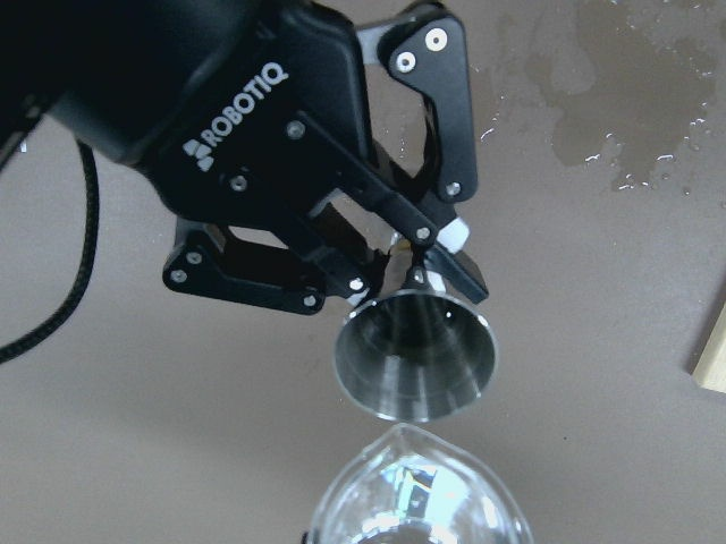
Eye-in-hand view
> Of the surface at (56,49) and the surface at (99,445), which is a longer way from the camera?
The more distant is the surface at (99,445).
> Range to the surface at (159,507)?
Estimated at 21.8 in.
> Give the depth of the surface at (280,415) relative to the camera.
19.2 in, roughly.
> Can you estimate how far the surface at (330,481) is from the surface at (280,415)?
Just about 3.2 in.
> In this picture, how far from the camera is the surface at (330,481)?
It's roughly 19.8 in from the lens.
> Give me the depth of the surface at (584,365).
Looks like 16.6 in.
> I need the actual distance from the surface at (201,53) to the surface at (584,365), not the on-screen one.
Estimated: 15.0 in.
